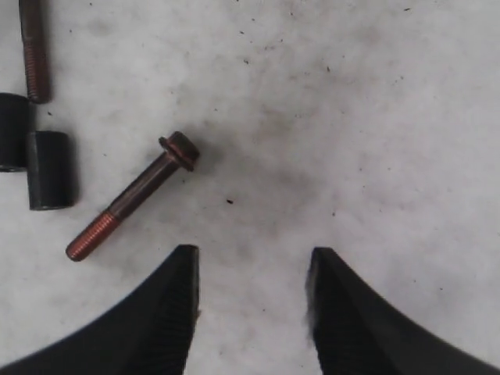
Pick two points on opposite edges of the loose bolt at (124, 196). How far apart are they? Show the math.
Real span ≈ 6.2 cm
Opposite edges: (85, 228), (191, 142)
Span in pixels = √((191 - 85)² + (228 - 142)²) = 136 px
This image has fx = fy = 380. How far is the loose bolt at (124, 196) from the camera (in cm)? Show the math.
Depth = focal length × real span / span in pixels = 380 × 6.2 / 136 = 17.3 cm
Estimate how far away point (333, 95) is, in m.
0.188
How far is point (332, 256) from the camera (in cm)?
10.9
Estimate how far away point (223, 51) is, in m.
0.193
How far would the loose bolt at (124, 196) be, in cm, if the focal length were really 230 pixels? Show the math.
Depth = focal length × real span / span in pixels = 230 × 6.2 / 136 = 10.5 cm
